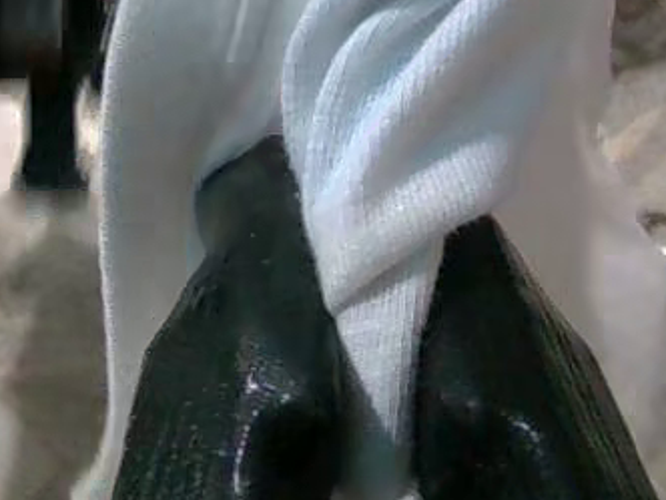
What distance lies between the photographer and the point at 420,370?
0.06m

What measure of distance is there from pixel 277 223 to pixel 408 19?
0.78 inches

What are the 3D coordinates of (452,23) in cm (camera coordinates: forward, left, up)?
(6.4, -0.9, 1.8)

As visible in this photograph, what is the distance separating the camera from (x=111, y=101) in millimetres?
92

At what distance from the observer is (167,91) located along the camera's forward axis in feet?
0.29

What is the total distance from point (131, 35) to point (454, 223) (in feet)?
0.15

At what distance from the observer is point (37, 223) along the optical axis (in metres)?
1.05

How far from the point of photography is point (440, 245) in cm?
6.4

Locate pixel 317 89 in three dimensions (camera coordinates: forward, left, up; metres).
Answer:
(0.068, 0.001, 0.014)

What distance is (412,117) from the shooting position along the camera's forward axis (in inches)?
2.46

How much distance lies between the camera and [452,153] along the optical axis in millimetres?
64

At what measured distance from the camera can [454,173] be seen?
63mm

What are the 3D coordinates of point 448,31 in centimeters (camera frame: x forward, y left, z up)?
(6.3, -0.9, 1.7)

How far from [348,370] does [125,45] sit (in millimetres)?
47

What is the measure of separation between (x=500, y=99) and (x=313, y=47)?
1.6 centimetres

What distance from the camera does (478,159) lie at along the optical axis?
64 millimetres
